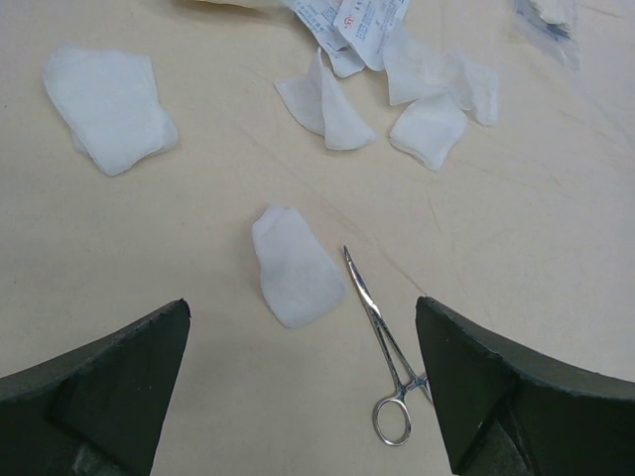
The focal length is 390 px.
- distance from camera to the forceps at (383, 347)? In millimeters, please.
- The forceps at (383, 347) sits about 245 mm away.
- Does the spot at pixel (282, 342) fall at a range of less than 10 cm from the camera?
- no
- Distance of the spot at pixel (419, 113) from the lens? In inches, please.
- 11.7 in from the camera.
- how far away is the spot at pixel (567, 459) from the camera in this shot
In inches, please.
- 2.4 in from the camera.
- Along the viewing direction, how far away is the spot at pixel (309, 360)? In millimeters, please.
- Roughly 228 mm from the viewpoint.
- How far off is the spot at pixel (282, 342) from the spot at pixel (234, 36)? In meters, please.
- I get 0.210 m.
